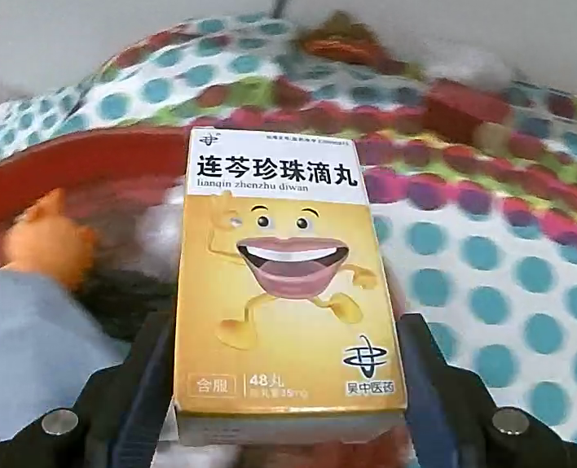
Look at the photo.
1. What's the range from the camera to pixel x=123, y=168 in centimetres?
32.9
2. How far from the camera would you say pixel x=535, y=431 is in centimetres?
7.4
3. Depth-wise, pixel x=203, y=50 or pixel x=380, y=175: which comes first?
pixel x=380, y=175
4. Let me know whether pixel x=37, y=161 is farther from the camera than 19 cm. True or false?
True
